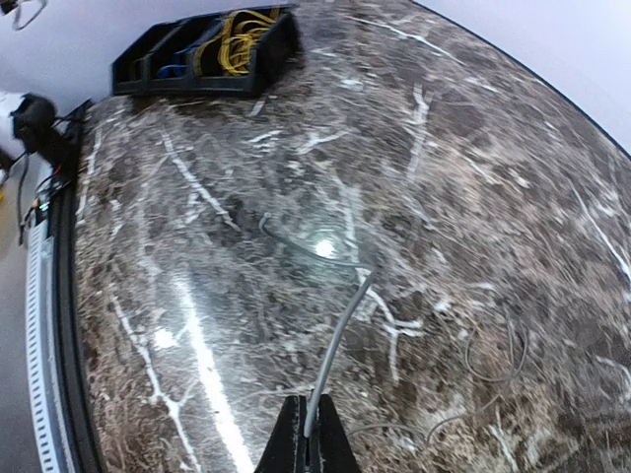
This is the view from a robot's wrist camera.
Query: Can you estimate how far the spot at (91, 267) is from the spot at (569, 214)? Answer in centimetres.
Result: About 57.2 cm
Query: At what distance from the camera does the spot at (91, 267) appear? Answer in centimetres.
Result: About 38.9 cm
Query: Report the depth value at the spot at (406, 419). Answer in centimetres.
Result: About 23.4 cm
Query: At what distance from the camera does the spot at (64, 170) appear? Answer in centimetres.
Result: About 50.7 cm
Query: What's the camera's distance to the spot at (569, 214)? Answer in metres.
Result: About 0.274 m
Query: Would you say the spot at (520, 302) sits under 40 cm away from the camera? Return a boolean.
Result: True
